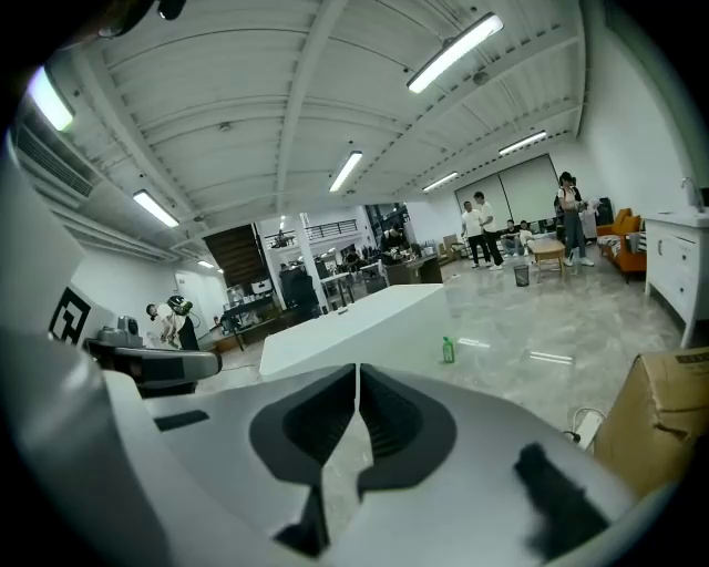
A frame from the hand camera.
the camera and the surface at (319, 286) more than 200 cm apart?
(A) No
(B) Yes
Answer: B
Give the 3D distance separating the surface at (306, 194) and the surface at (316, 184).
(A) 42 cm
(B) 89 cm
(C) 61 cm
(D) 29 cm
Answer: A
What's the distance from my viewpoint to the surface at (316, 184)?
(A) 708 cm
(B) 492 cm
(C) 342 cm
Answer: C
